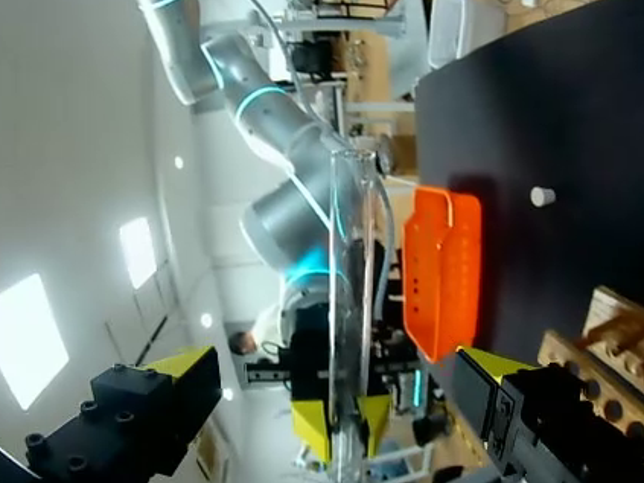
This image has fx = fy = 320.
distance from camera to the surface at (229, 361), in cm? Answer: Around 563.0 cm.
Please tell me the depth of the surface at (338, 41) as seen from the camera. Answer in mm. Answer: Around 4392 mm.
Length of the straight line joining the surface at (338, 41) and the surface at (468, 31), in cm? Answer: Around 400.7 cm.
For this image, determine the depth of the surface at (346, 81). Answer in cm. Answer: Around 442.0 cm.
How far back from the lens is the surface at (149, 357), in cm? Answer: Around 275.4 cm.
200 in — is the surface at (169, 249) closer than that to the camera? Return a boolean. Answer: True
